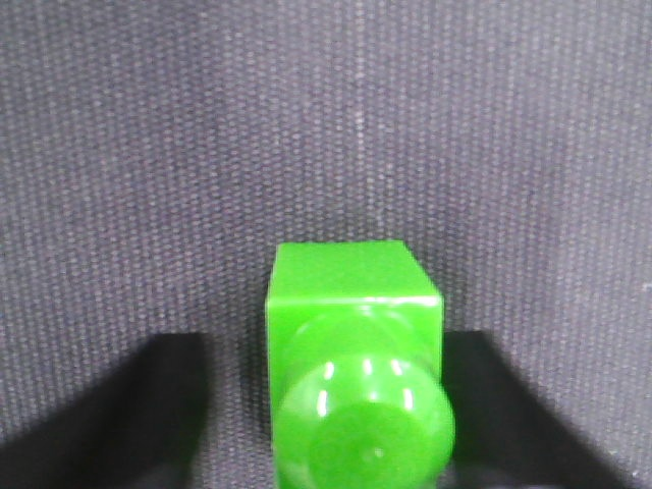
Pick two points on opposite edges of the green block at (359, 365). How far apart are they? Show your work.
Actual size ≈ 2.9 cm
Opposite edges: (269, 369), (440, 362)
Size in pixels = √((440 − 269)² + (369 − 362)²) = 171 px
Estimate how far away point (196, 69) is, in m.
0.11
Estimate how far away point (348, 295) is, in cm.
8.5
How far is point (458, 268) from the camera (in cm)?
12.0
